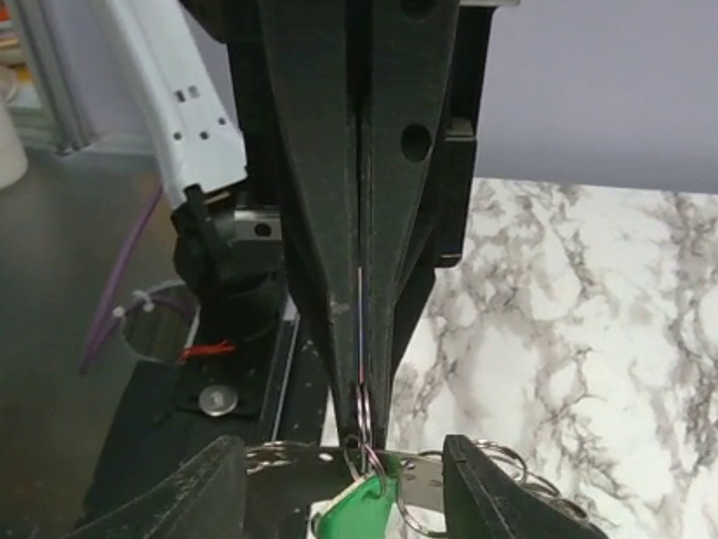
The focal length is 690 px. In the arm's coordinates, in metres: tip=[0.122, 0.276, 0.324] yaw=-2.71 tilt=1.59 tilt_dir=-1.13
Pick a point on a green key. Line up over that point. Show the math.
Green key: at (352, 531)
Where the gripper would land: (340, 500)
Error right in the picture ≈ 0.003 m
Error up in the picture ≈ -0.005 m
Picture right, in the arm's axes = (cos(yaw), sin(yaw)) = (cos(-2.71), sin(-2.71)) = (-0.908, -0.418)
Picture up, in the arm's axes = (-sin(yaw), cos(yaw)) = (0.418, -0.908)
Move = error right * picture right + error up * picture up = 0.003 * (-0.908, -0.418) + (-0.005) * (0.418, -0.908) = (-0.005, 0.003) m
Goal = tip + move = (0.122, 0.276) + (-0.005, 0.003) = (0.117, 0.279) m
Distance to move = sqrt((-0.005)^2 + 0.003^2) = 0.006 m
Lined up before the move (within 0.02 m)? 0.006 < 0.02, so yes
